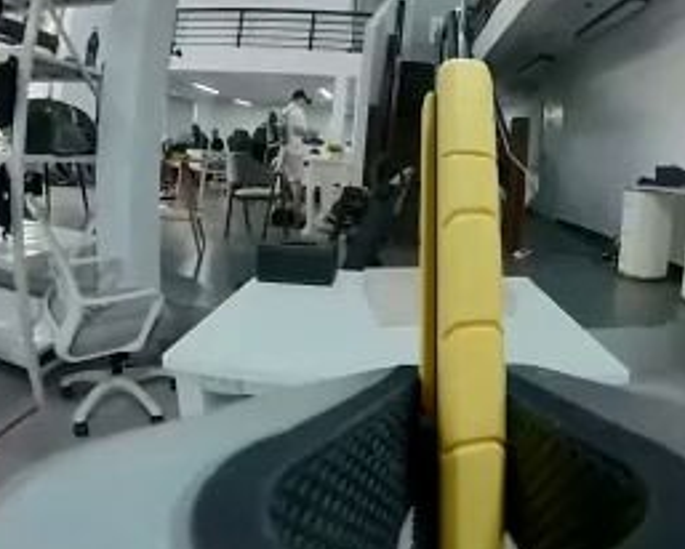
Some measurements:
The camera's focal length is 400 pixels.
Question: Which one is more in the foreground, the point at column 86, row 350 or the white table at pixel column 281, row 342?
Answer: white table at pixel column 281, row 342

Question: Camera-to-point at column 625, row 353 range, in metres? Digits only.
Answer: 1.93

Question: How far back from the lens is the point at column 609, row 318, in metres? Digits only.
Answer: 2.04

